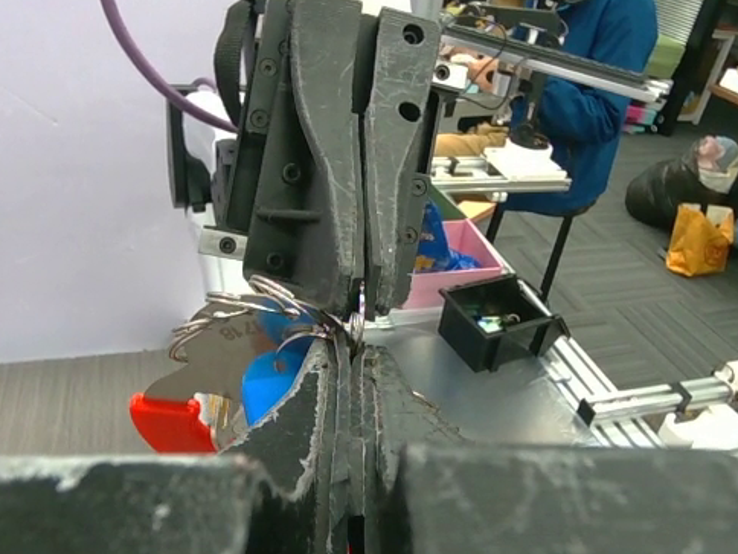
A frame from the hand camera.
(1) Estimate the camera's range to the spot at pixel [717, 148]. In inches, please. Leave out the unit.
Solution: 116.4
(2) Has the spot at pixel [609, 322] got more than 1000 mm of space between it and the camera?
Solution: Yes
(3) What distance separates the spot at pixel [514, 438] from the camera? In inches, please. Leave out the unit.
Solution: 30.3
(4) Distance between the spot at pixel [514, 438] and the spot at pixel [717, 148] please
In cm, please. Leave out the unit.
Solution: 280.4
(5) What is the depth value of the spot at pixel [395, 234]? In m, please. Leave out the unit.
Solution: 0.148
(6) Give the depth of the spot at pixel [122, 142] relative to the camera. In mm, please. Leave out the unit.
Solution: 705
